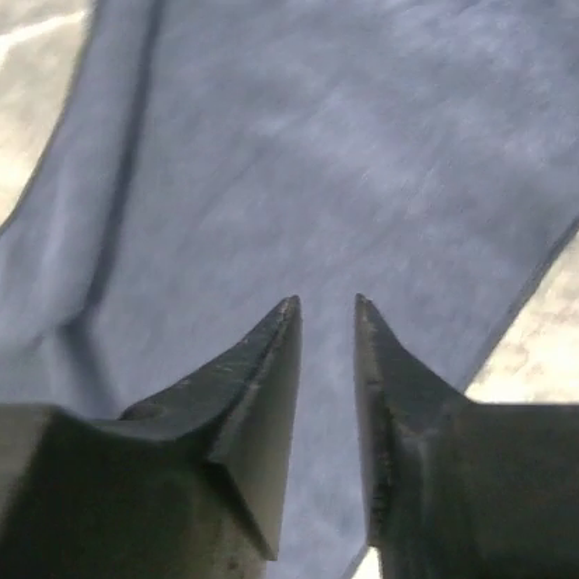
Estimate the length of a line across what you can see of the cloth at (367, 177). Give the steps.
Actual size ≈ 23.8 cm
Endpoints: (89, 35), (546, 268)
Apparent size = √((546 - 89)² + (268 - 35)²) = 513 px
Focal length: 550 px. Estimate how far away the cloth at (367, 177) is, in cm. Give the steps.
Depth = focal length · actual size / apparent size = 550 · 23.8 / 513 = 25.5 cm
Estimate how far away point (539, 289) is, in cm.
23.9
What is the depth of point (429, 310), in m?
0.25
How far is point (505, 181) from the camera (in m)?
0.23
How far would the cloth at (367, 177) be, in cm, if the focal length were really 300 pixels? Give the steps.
Depth = focal length · actual size / apparent size = 300 · 23.8 / 513 = 13.9 cm
